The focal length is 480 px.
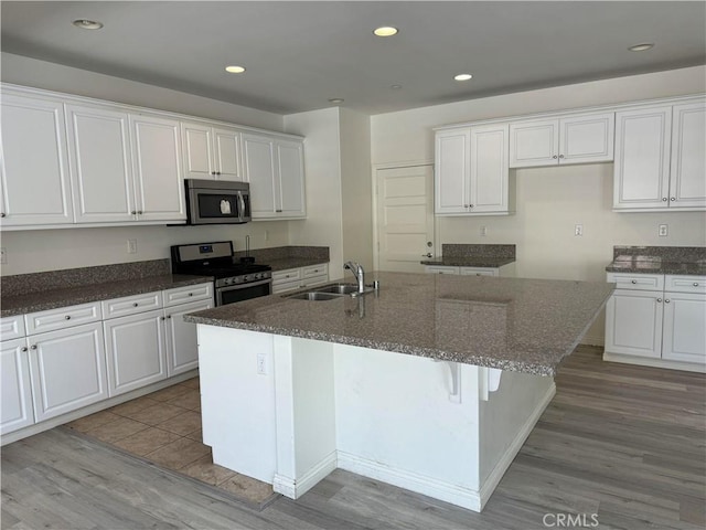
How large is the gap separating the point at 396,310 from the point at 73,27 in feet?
8.50

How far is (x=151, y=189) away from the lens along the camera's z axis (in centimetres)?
394

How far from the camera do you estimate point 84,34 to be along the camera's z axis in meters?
3.06

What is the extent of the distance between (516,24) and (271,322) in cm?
245

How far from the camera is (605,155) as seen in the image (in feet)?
14.2

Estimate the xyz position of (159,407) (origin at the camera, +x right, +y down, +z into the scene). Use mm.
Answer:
(-1417, 1046, 3541)

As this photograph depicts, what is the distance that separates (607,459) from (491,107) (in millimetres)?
3695

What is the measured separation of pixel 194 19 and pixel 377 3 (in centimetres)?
109

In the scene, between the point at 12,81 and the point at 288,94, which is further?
the point at 288,94

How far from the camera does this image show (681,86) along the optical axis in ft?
14.1

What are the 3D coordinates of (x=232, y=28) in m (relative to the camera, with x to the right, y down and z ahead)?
(-0.75, -1.48, 3.02)

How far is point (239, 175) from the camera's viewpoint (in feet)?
15.6

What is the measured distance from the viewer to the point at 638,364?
4.20 meters

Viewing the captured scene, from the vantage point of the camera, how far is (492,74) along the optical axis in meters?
4.26

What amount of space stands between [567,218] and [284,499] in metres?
3.87

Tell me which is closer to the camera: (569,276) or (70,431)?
(70,431)

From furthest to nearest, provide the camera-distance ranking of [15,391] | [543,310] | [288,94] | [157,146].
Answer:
[288,94]
[157,146]
[15,391]
[543,310]

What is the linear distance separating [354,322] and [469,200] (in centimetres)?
316

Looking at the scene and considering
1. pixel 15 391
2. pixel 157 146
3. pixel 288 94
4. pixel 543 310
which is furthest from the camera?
pixel 288 94

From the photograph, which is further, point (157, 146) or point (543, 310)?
point (157, 146)

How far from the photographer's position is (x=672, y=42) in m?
3.52

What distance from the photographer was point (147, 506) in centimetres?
232

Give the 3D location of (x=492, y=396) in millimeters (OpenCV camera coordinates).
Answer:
(676, 639, 2344)
